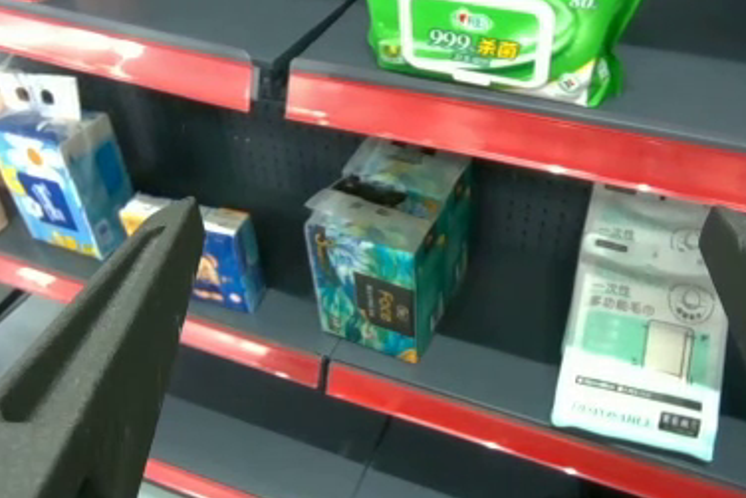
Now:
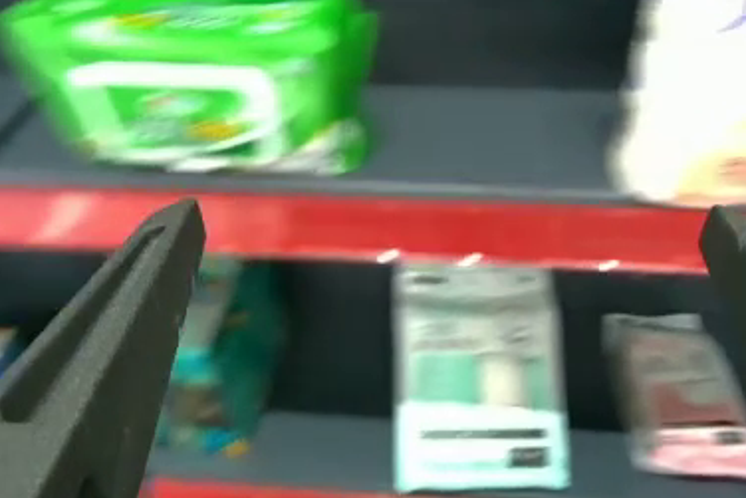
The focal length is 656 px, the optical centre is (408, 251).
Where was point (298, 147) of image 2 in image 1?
[561, 75]
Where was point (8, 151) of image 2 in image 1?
[318, 48]
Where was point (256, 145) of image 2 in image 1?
[529, 68]
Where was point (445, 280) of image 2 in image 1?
[627, 247]
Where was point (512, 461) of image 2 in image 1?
[660, 423]
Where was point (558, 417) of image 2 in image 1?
[712, 394]
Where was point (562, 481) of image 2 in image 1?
[705, 454]
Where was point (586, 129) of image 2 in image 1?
out of view
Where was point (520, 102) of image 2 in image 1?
out of view
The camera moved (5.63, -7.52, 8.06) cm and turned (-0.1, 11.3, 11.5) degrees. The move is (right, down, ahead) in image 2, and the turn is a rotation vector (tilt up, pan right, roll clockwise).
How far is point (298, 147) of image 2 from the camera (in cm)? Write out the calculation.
Match in image 1: (561, 75)
Lens distortion: small
Without the rotation = (561, 75) rotated by (0.1, -11.3, -11.5) degrees = (393, 64)
Shift in x = 393 - 298 = 95 px
Pixels from centre = 393 - 408 = -15 px
Depth = (focal length * move right - pixels from centre * move ahead) / shift = (656 * 5.63 - (-15) * 8.06) / 95 = (3693.28 - (-120.9)) / 95 = 3814.18 / 95 = 40.1 cm
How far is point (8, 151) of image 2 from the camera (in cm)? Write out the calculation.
Match in image 1: (318, 48)
Lens distortion: small
Without the rotation = (318, 48) rotated by (0.1, -11.3, -11.5) degrees = (139, 72)
Shift in x = 139 - 8 = 131 px
Pixels from centre = 139 - 408 = -269 px
Depth = (focal length * move right - pixels from centre * move ahead) / shift = (656 * 5.63 - (-269) * 8.06) / 131 = (3693.28 - (-2168.14)) / 131 = 5861.42 / 131 = 44.7 cm
